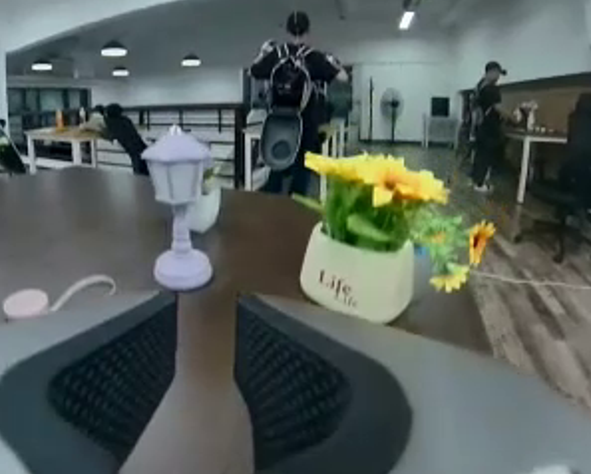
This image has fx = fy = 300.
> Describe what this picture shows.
A gripper's two dark jaws reach over a brown table holding a pale purple lamp-post ornament and a pot of yellow flowers, with people and desks in a large room behind.
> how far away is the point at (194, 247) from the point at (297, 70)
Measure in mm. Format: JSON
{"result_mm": 1888}
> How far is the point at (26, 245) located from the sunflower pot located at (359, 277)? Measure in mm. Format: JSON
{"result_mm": 491}
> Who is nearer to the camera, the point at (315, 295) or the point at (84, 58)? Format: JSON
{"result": "point at (315, 295)"}
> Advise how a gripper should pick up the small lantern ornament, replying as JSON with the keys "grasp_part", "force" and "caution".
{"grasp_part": "the narrow post between the base and the top", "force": "gentle", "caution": "keep it upright and avoid knocking the things next to it"}
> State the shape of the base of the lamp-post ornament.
Round, like a disc
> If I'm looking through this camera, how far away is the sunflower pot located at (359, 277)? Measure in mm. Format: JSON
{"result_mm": 326}
